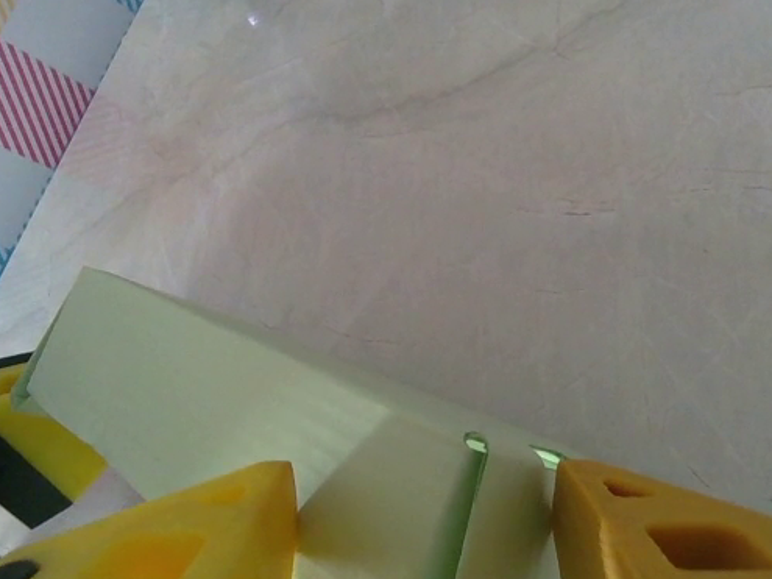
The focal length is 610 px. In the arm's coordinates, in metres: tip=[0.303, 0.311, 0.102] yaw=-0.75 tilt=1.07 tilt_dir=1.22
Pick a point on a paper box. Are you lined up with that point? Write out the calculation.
Paper box: at (234, 386)
Spot straight below the gripper: (425, 495)
Offset right in the picture ≈ -0.040 m
Offset up in the picture ≈ 0.023 m
Picture right, in the arm's axes = (cos(yaw), sin(yaw)) = (cos(-0.75), sin(-0.75)) = (0.732, -0.682)
Picture up, in the arm's axes = (-sin(yaw), cos(yaw)) = (0.682, 0.732)
Move = offset right * picture right + offset up * picture up = -0.040 * (0.732, -0.682) + 0.023 * (0.682, 0.732) = (-0.014, 0.044) m
Goal = tip + move = (0.303, 0.311) + (-0.014, 0.044) = (0.289, 0.355) m
Distance to move = sqrt((-0.014)^2 + 0.044^2) = 0.046 m
Lined up (within 0.02 m)? 0.046 >= 0.02, so no
